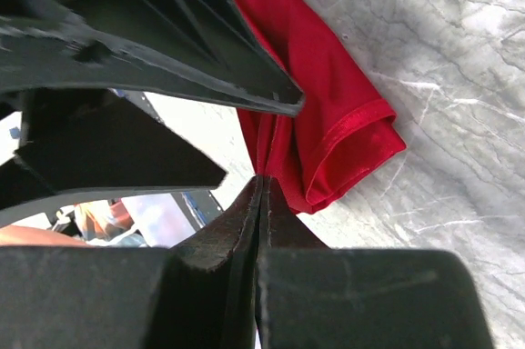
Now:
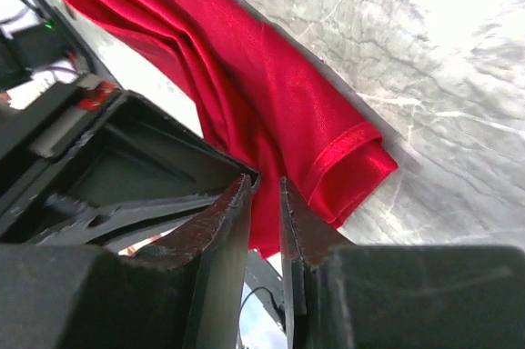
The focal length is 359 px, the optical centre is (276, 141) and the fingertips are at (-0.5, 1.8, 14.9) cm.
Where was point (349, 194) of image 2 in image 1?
[351, 170]
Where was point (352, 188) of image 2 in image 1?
[355, 165]
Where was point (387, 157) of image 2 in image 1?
[395, 137]
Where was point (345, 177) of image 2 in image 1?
[350, 153]
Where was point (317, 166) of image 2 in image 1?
[325, 140]
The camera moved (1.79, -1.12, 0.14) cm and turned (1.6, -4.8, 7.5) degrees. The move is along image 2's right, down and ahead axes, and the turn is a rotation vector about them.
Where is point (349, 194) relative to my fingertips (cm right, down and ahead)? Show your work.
Match in image 1: (351, 170)
Lens distortion: small
Corrected for the turn = (351, 170) rotated by (-1.6, 4.8, -7.5) degrees = (387, 169)
Shift in x = 387 − 349 = 38 px
Pixels from centre = 387 − 276 = 111 px
Depth = (focal length × move right − pixels from centre × move ahead) ÷ shift = (359 × 1.79 − 111 × 0.14) ÷ 38 = (642.61 − 15.54) ÷ 38 = 627.07 ÷ 38 = 16.5 cm
Right of the camera = (x − centre x) × depth ÷ focal length = (349 − 276) × 16.5 ÷ 359 = 3.4 cm
Down from the camera = (y − centre y) × depth ÷ focal length = (194 − 141) × 16.5 ÷ 359 = 2.4 cm
Offset = (right, down, depth) − fingertips = (3.4, 2.4, 16.5) − (-0.5, 1.8, 14.9) = (3.9, 0.6, 1.6) cm
Would closing now pinch that exact spot? maybe
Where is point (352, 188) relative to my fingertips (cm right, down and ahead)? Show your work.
Match in image 1: (355, 165)
Lens distortion: small
Corrected for the turn = (355, 165) rotated by (-1.6, 4.8, -7.5) degrees = (391, 163)
Shift in x = 391 − 352 = 39 px
Pixels from centre = 391 − 276 = 115 px
Depth = (focal length × move right − pixels from centre × move ahead) ÷ shift = (359 × 1.79 − 115 × 0.14) ÷ 39 = (642.61 − 16.1) ÷ 39 = 626.51 ÷ 39 = 16.1 cm
Right of the camera = (x − centre x) × depth ÷ focal length = (352 − 276) × 16.1 ÷ 359 = 3.4 cm
Down from the camera = (y − centre y) × depth ÷ focal length = (188 − 141) × 16.1 ÷ 359 = 2.1 cm
Offset = (right, down, depth) − fingertips = (3.4, 2.1, 16.1) − (-0.5, 1.8, 14.9) = (3.9, 0.3, 1.2) cm
Would closing now pinch that exact spot? maybe
